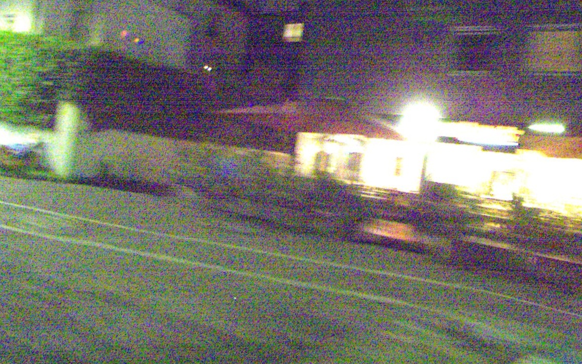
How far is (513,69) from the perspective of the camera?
13345mm

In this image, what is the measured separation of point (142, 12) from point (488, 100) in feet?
40.8

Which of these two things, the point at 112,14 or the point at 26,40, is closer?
the point at 26,40

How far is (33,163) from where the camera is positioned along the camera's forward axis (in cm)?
1375

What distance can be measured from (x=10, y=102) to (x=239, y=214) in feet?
24.7

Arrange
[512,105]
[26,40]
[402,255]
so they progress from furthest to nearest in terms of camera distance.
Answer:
1. [26,40]
2. [512,105]
3. [402,255]

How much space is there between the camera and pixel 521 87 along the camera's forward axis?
1319cm

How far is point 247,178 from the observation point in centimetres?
1192

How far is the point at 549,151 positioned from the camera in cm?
1192

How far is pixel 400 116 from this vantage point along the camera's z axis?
15.1m

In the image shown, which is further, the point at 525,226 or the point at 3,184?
the point at 3,184

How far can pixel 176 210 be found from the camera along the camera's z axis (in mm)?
11202

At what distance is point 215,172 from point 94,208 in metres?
3.49

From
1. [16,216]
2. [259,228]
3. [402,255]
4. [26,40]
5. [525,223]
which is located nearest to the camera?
[16,216]

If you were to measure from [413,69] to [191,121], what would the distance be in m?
7.23

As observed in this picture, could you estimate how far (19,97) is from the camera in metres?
14.4

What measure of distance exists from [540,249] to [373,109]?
8.04 metres

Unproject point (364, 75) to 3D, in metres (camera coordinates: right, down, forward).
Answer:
(2.37, -3.25, 15.89)

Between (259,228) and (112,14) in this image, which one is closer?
(259,228)

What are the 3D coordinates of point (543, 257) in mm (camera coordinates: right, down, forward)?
(4490, 1299, 8786)

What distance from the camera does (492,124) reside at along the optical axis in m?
13.4

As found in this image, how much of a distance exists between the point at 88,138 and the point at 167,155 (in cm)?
275

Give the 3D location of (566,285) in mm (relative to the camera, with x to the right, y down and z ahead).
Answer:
(4531, 1635, 8109)
